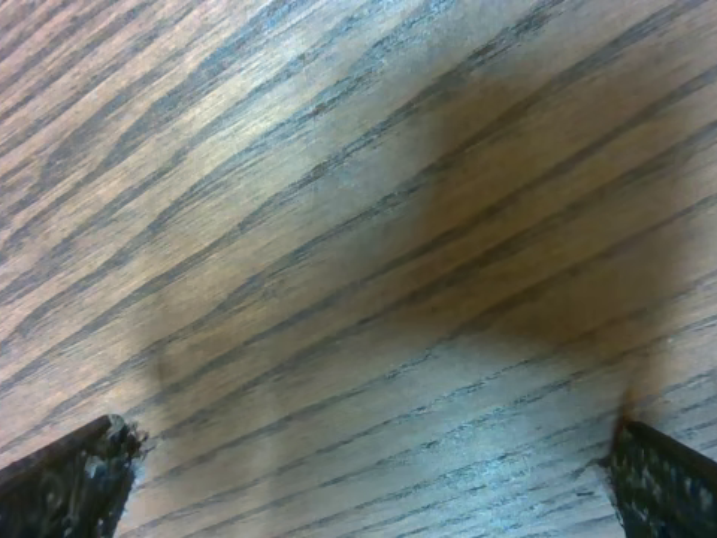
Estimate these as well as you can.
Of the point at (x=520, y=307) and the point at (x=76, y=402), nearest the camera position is the point at (x=520, y=307).
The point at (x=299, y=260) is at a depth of 0.096 m.
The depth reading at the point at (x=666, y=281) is 0.084 m.
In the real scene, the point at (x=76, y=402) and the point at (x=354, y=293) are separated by 0.075 m, point to point.
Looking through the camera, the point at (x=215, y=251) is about 0.099 m away.
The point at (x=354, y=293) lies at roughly 0.096 m from the camera.
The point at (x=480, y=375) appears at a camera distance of 0.097 m.
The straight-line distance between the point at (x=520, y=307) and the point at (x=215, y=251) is 0.061 m.
